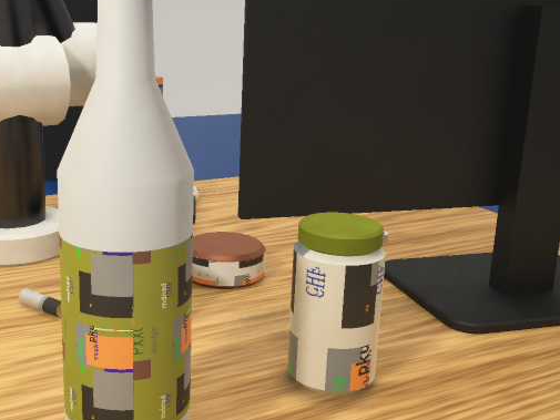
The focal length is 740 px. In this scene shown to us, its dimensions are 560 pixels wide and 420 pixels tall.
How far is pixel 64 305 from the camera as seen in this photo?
1.351 ft

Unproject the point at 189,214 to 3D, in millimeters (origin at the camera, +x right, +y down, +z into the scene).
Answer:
(-51, 2, 411)

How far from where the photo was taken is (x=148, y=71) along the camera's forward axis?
39.0cm

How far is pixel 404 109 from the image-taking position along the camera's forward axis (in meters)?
0.68

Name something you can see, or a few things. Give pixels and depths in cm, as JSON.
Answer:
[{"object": "bottle", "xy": [125, 248], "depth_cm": 38.7}, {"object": "can", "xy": [227, 260], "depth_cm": 72.7}, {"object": "jar", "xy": [336, 301], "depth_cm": 52.9}]

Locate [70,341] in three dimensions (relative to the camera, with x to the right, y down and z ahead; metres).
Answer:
(-0.118, 0.074, 0.413)

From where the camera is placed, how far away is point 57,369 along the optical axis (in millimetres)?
565

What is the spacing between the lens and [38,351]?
1.936ft

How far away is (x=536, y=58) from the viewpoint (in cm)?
67.5

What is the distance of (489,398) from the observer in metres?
0.57

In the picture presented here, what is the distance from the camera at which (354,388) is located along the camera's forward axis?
0.55 m
